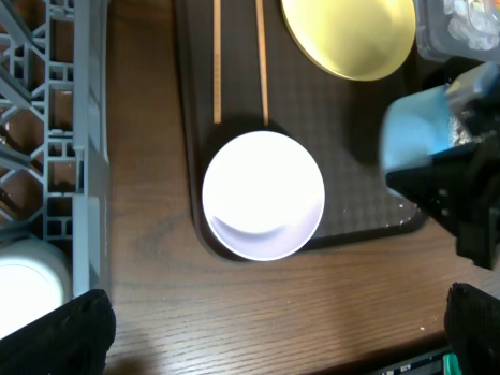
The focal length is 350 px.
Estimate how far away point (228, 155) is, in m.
0.326
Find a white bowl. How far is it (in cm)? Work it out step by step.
Position in the image: (263, 185)
Edges: (218, 151), (307, 240)
Size in the image = √((307 - 218)² + (240 - 151)²) = 126 px
True size ≈ 12.0 cm
Depth = focal length × true size / size in the image = 350 × 12.0 / 126 = 33.3 cm
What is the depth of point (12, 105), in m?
0.290
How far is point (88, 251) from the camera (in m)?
0.227
